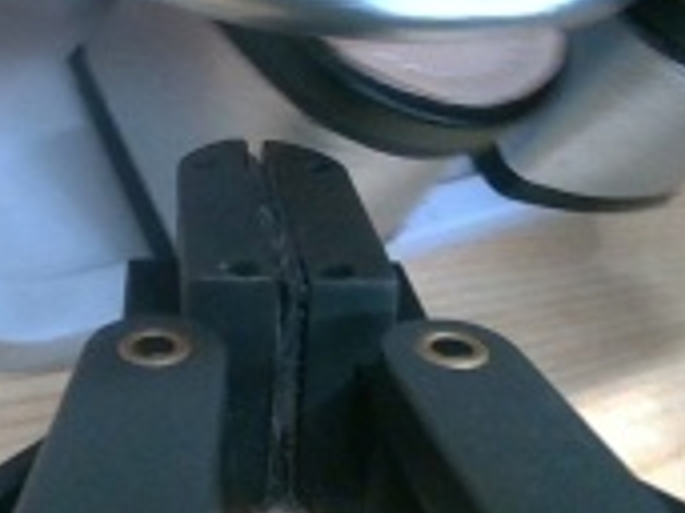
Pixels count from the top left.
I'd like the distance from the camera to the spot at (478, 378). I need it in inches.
2.9 in
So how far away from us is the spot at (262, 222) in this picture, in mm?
87 mm
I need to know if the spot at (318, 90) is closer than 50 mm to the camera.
Nope
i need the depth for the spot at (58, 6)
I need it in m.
0.153 m
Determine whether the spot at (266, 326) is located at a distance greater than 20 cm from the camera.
Nope
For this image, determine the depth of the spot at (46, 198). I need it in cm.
13.5 cm
